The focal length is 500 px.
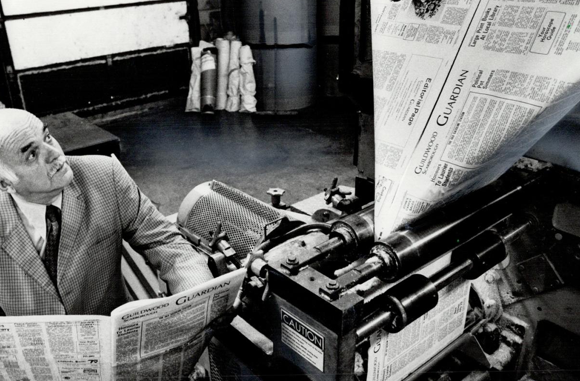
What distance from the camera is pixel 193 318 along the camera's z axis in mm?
1116

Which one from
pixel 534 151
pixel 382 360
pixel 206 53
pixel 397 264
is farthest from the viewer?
pixel 206 53

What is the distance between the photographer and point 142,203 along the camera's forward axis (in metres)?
1.56

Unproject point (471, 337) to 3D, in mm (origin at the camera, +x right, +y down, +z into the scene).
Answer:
(530, 432, 1498)

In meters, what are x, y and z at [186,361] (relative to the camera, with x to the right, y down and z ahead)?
(-0.26, 0.42, 1.23)

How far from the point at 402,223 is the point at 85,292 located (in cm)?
96

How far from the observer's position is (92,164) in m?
1.47

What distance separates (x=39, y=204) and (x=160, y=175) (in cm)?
296

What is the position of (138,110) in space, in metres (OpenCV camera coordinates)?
(-1.77, -0.94, 5.83)

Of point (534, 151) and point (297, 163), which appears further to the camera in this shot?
point (297, 163)

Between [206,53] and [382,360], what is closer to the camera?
[382,360]

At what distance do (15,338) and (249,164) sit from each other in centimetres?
336

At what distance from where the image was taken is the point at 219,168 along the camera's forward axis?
4.38 meters

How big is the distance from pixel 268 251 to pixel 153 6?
5198 mm

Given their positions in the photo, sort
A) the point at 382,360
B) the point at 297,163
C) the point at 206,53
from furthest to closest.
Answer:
1. the point at 206,53
2. the point at 297,163
3. the point at 382,360

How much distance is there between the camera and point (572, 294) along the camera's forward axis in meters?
1.52

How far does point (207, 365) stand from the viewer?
148cm

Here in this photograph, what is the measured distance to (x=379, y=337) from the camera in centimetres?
115

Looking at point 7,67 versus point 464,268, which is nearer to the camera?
point 464,268

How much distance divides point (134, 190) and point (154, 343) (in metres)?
0.56

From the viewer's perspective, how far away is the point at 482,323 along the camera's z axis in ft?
5.15

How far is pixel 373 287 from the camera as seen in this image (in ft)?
3.56

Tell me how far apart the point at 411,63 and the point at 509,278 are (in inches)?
33.7
